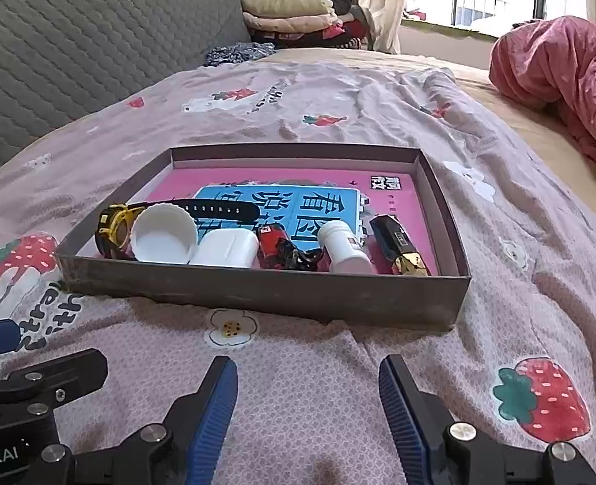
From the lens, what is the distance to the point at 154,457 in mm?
63

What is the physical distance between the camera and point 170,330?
0.721 ft

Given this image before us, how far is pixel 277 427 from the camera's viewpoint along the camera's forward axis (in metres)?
0.161

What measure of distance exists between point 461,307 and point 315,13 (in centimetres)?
195.1

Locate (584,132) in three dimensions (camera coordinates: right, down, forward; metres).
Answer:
(0.637, -0.266, 0.574)

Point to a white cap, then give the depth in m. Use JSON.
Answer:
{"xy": [164, 235], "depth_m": 0.252}

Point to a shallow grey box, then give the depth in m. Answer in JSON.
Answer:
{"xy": [255, 293], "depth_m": 0.214}

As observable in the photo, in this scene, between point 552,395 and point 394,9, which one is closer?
point 552,395

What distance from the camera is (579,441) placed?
12.4cm

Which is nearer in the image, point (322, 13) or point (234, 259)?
point (234, 259)

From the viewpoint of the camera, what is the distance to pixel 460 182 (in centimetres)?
34.9

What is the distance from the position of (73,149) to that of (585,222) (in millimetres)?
779

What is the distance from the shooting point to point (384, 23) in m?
2.166

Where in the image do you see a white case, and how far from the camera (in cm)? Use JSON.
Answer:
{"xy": [224, 247], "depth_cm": 24.1}

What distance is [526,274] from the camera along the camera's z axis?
255 millimetres

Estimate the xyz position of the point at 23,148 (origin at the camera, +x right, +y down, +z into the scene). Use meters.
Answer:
(-0.624, -0.229, 0.605)

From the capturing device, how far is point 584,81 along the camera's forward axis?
1.740 feet

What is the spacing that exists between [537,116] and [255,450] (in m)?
0.992

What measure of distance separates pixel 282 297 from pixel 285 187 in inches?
6.93

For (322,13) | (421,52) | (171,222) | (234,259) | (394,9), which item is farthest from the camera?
(421,52)

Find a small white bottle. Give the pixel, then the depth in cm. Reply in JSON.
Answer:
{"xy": [343, 247], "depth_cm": 22.5}
